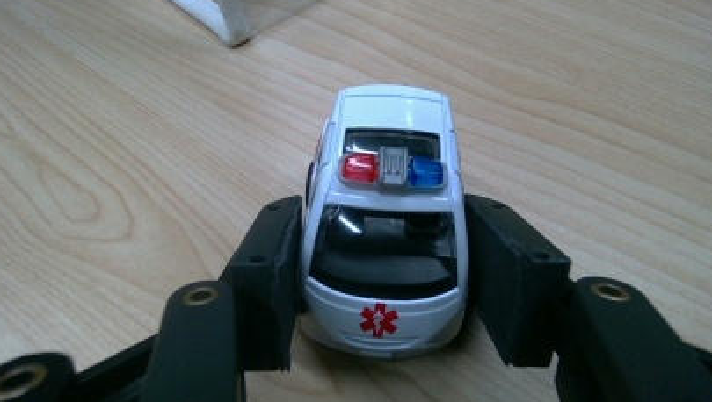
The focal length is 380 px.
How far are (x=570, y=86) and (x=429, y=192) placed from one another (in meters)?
0.108

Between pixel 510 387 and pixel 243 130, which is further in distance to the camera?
pixel 243 130

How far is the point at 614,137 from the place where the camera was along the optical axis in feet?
0.455

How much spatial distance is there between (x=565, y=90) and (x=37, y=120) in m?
0.202

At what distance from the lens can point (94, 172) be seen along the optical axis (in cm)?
12.8

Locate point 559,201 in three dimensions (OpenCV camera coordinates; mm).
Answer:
(66, 0, 125)

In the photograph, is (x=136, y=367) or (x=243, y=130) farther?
(x=243, y=130)

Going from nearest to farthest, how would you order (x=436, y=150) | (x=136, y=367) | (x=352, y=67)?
(x=136, y=367) → (x=436, y=150) → (x=352, y=67)

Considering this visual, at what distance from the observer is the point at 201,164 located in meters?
0.131

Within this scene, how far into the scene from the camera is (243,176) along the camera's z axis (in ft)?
0.422

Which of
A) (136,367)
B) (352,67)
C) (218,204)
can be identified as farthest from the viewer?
(352,67)

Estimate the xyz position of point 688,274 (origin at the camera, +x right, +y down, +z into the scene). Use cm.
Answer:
(9.7, 2.2, 11.3)

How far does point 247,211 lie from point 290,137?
3.3 cm

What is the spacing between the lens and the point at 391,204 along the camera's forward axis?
8.0 cm

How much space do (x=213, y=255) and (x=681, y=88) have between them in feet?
0.610

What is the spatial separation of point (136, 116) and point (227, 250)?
0.229 ft

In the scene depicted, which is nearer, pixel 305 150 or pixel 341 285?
pixel 341 285

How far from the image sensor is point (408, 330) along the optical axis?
76 millimetres

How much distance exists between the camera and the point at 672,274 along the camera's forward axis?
0.369ft

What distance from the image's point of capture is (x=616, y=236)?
119 millimetres

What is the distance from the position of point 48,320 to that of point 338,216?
8.9cm

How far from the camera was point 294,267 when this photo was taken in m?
0.080

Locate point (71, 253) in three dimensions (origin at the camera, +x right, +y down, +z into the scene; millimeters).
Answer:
(-86, 16, 113)
